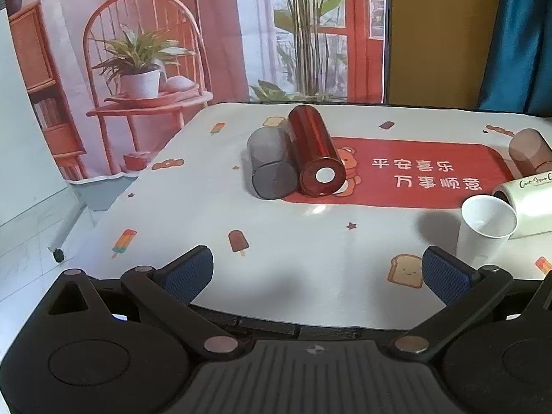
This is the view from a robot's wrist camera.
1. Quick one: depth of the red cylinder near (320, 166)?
Estimated at 0.422 meters.
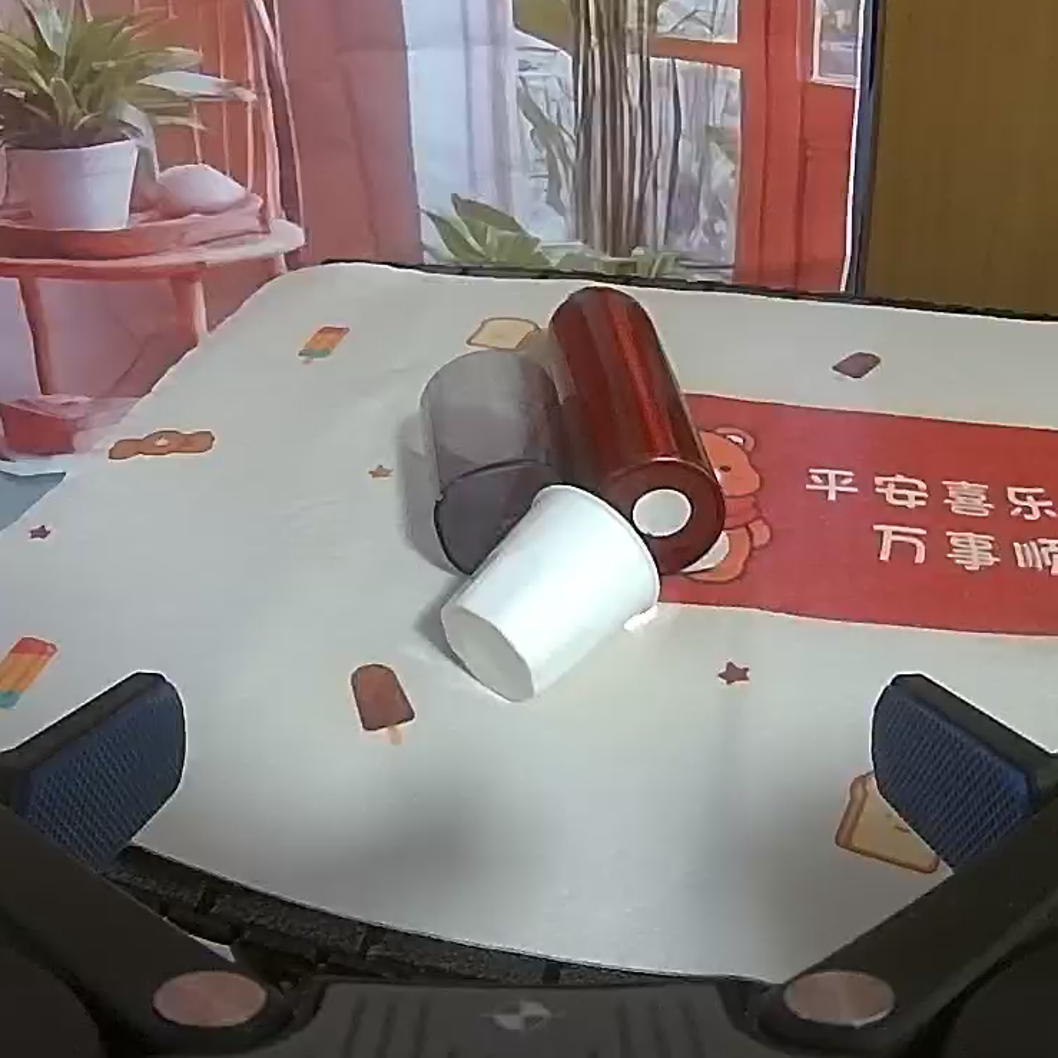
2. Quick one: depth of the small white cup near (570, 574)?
Estimated at 0.398 meters.
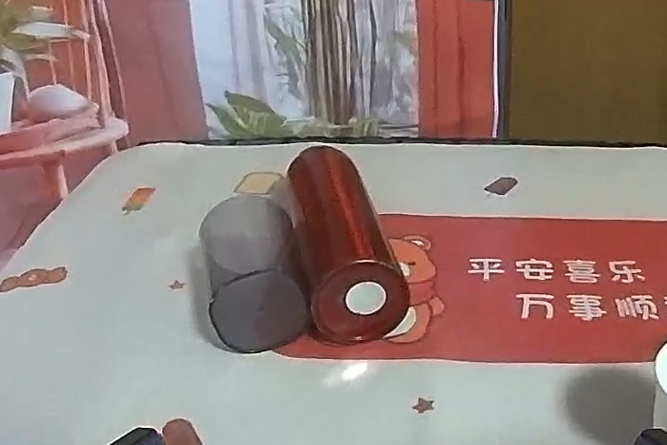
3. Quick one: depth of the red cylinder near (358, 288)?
Estimated at 0.437 meters.
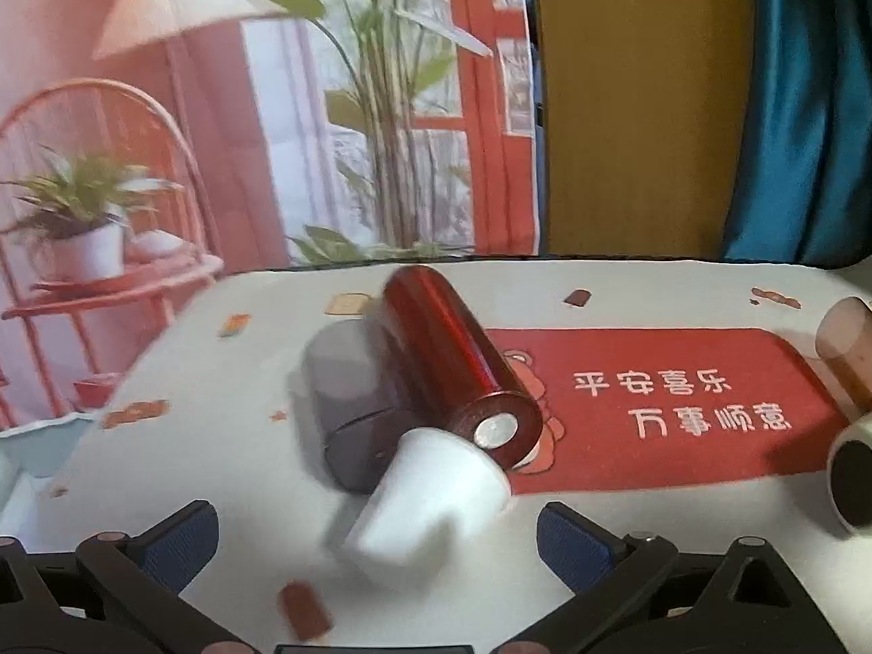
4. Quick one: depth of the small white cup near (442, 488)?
Estimated at 0.224 meters.
